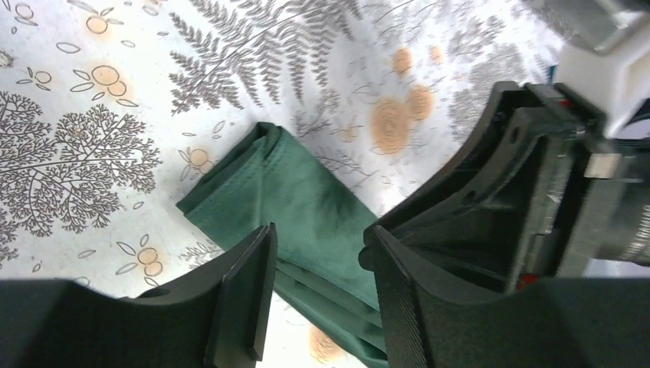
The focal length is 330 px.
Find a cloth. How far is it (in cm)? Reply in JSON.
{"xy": [269, 184], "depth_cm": 19.6}
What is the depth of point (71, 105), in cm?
15.7
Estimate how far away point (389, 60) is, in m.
0.266
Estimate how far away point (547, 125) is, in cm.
11.8
